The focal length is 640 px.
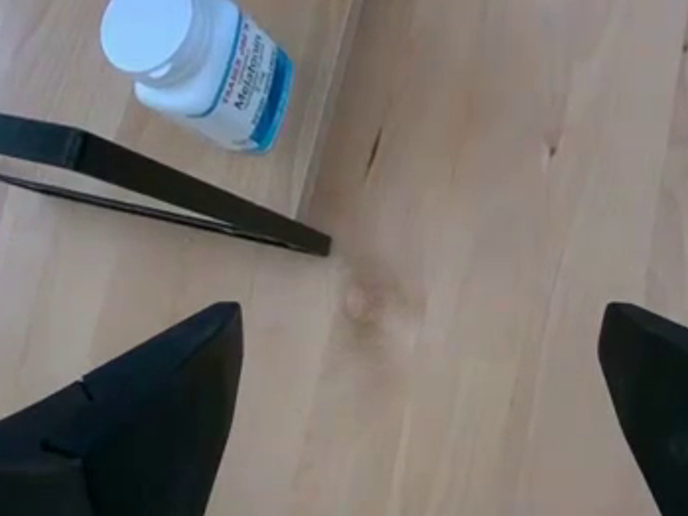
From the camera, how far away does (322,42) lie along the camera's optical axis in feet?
0.974

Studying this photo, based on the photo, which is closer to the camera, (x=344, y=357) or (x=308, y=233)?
(x=308, y=233)

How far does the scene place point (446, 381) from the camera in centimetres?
30.2

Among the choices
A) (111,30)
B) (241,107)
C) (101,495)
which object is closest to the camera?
(101,495)

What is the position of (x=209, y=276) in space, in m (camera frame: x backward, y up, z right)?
(-0.353, -0.010, -0.073)

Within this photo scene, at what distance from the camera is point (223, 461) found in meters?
0.335

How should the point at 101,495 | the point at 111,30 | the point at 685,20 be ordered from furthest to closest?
the point at 685,20 → the point at 111,30 → the point at 101,495

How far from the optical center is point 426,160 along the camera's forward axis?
0.320 m

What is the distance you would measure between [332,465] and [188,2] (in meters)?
0.218

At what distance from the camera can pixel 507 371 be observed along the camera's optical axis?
0.293 m

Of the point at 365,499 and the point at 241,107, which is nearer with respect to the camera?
the point at 241,107

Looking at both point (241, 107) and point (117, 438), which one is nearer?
point (117, 438)

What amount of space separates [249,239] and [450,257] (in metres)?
0.109

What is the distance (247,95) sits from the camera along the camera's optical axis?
26.5cm

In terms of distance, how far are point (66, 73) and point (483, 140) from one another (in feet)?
0.750

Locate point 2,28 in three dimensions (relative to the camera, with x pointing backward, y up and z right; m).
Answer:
(-0.435, 0.158, -0.234)

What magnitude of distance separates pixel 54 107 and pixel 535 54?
0.840 feet

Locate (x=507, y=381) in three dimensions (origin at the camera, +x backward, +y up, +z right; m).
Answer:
(-0.292, -0.056, 0.075)

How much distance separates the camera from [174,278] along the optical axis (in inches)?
14.19

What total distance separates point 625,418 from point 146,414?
2.78 inches

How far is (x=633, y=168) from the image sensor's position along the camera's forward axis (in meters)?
0.286

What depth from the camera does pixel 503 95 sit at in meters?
0.311

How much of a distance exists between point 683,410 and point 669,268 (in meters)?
0.217
